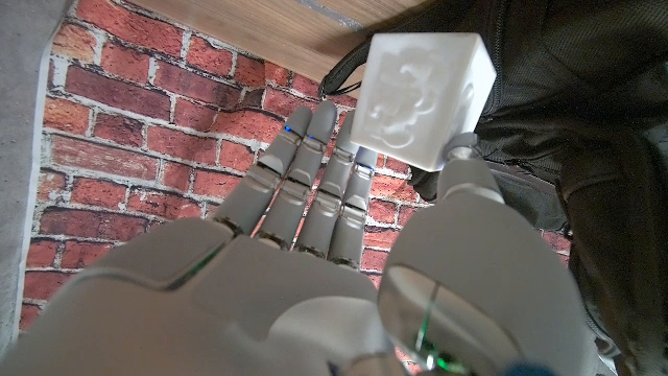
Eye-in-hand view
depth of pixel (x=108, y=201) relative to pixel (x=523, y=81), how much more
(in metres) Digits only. 0.375
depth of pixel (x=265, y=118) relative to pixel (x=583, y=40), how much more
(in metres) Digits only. 0.400
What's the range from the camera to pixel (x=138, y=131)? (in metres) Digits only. 0.521
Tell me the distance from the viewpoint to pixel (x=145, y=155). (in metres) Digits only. 0.536
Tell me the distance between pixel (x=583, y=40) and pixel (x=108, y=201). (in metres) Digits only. 0.772
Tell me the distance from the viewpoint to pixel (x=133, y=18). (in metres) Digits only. 0.477
